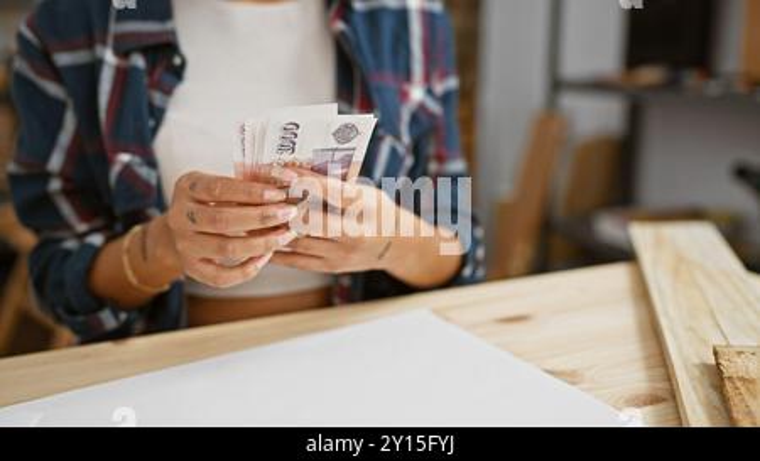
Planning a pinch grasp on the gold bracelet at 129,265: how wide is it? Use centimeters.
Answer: 5.7
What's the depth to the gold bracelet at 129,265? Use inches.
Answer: 45.0
